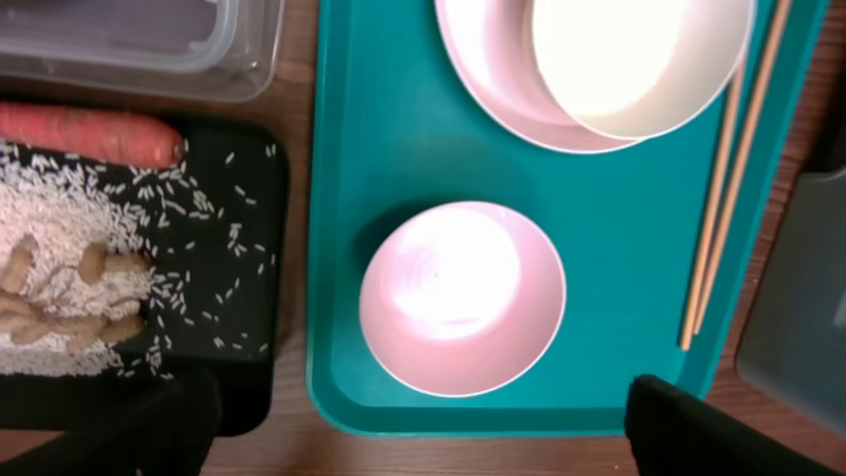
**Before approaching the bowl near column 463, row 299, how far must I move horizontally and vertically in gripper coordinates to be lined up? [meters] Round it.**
right 0.03 / down 0.09

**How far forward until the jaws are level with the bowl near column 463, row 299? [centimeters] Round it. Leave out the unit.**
17

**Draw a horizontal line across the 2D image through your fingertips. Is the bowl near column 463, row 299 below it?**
No

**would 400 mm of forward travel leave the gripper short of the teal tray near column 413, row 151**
No

